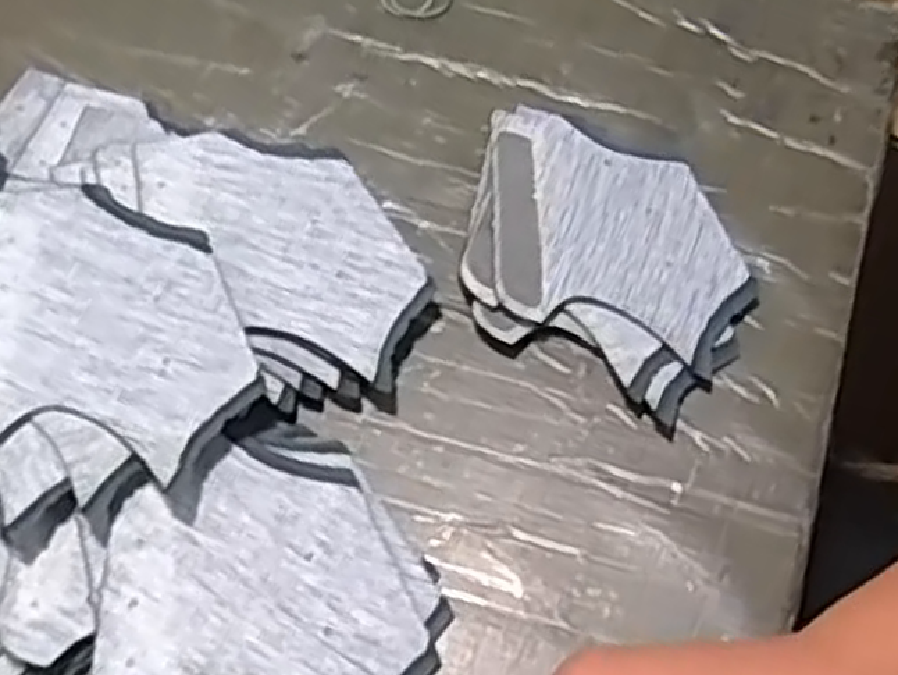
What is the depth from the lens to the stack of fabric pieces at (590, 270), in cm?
48.3
